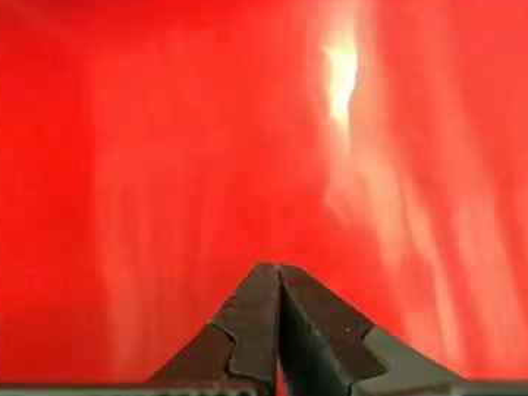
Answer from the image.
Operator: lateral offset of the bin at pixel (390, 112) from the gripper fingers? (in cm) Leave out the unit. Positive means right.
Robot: 6.9
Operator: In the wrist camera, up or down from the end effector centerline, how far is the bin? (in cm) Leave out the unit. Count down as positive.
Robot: -1.6
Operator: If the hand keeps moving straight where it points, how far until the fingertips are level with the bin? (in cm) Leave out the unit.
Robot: 15.4
